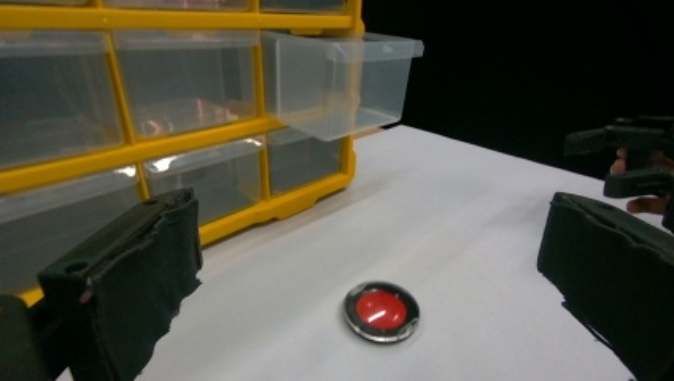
Query: how wide is the red disc at pixel [380, 307], more than 6.7 cm? True or false?
Result: False.
Query: Camera distance of the red disc at pixel [380, 307]?
Result: 28.0 cm.
